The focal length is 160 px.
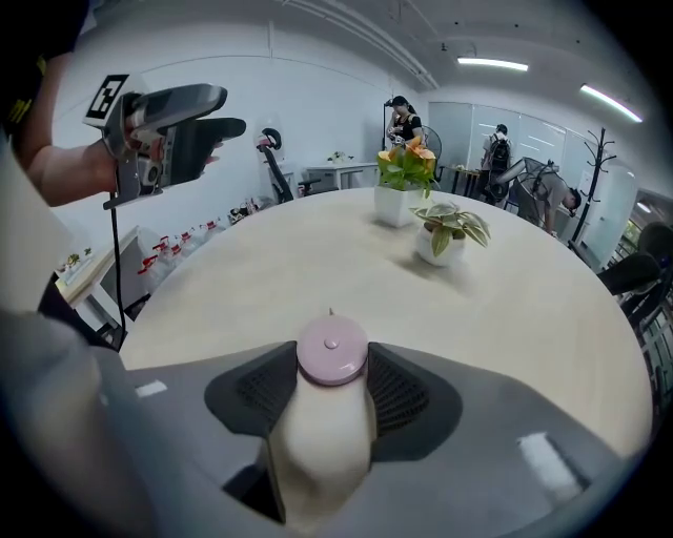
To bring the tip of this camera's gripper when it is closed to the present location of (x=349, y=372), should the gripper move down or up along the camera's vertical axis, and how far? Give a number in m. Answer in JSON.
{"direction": "down", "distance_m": 0.022}

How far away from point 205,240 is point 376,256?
1.65 metres

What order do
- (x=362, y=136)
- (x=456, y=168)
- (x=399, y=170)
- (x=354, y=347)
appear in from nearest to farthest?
(x=354, y=347), (x=399, y=170), (x=362, y=136), (x=456, y=168)

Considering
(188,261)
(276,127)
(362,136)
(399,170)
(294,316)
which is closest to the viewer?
(294,316)

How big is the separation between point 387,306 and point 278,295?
0.371 ft

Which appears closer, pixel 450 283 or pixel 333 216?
pixel 450 283

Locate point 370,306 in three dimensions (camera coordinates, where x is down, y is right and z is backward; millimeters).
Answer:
(39, 34, -146)

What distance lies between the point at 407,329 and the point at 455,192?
455.8 centimetres

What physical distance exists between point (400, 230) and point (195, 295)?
33.1 cm

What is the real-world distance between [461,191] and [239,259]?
15.137 ft

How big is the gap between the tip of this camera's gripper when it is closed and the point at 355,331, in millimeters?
25

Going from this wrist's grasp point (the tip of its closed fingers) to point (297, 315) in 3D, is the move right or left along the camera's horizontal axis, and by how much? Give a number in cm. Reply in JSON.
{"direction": "left", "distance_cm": 2.8}

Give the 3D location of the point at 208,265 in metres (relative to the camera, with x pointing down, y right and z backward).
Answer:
(0.000, -0.207, -0.221)

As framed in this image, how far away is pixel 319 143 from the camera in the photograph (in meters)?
1.74

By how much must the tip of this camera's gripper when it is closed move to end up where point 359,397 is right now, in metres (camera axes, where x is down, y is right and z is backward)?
(0.034, 0.023, 0.020)

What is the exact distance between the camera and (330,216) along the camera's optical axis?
33.5 cm

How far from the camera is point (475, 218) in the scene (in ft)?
0.44

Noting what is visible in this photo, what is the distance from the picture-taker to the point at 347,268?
19.3cm

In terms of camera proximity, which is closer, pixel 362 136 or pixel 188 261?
pixel 188 261

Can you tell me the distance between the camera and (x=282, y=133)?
4.459 ft

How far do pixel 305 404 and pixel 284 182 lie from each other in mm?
1347

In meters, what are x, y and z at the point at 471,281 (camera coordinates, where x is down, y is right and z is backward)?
(0.019, 0.167, -0.158)

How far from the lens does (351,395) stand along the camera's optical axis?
0.288 feet

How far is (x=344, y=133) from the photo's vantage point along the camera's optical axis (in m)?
1.91

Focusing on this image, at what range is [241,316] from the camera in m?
0.14

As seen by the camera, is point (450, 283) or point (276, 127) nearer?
point (450, 283)

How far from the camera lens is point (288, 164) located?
1457 mm
